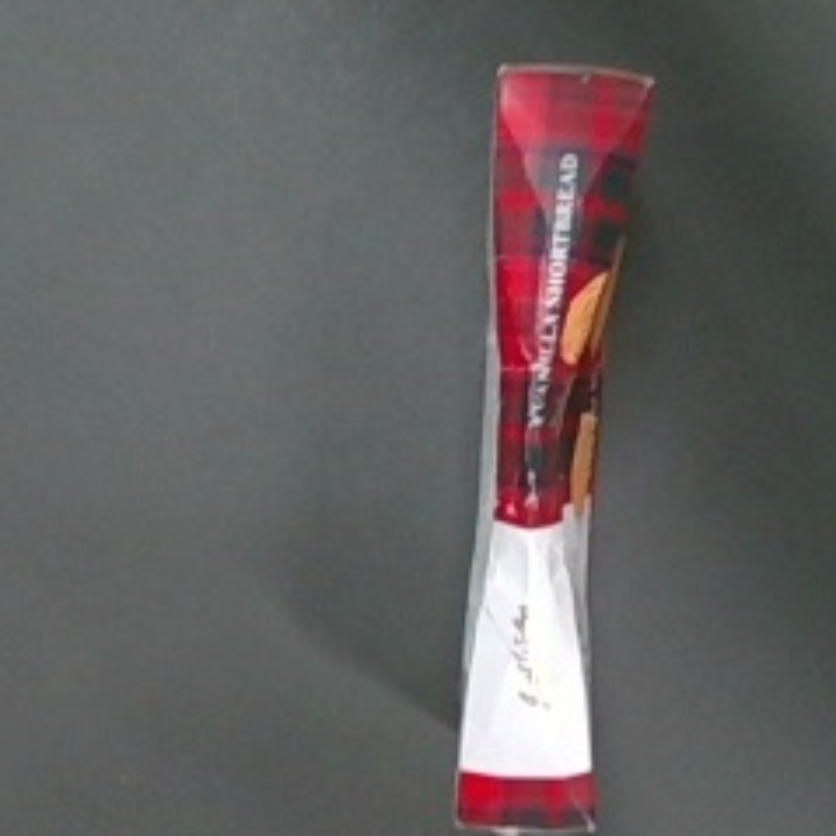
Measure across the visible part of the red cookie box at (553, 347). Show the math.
Real size ≈ 21.2 cm
Edge pixels: (514, 835), (576, 68)
Apparent size = sqrt((576 - 514)^2 + (835 - 68)^2) = 770 px
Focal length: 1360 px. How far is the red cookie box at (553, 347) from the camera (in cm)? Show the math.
Distance from the camera = focal length * real size / apparent size = 1360 * 21.2 / 770 = 37.4 cm
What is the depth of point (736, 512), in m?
0.477
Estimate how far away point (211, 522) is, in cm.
48.6
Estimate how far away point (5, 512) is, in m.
0.488
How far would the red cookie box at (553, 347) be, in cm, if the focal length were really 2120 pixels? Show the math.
Distance from the camera = focal length * real size / apparent size = 2120 * 21.2 / 770 = 58.4 cm
